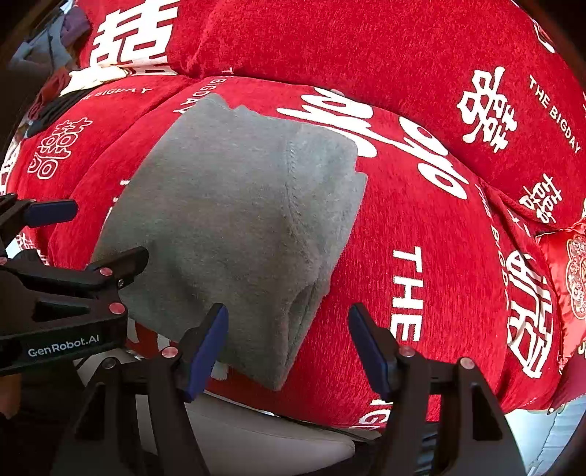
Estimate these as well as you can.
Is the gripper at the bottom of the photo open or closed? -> The gripper is open.
Tell me the distance between the garment at pixel (238, 227) and point (384, 248). Report lengths in centimeters. Number only. -> 15.4
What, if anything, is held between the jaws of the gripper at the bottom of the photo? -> Nothing
Which one's further back, the garment at pixel (238, 227) or point (384, 248)? -> point (384, 248)
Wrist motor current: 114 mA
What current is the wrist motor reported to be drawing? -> The wrist motor is drawing 114 mA.
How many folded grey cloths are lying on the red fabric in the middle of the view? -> One
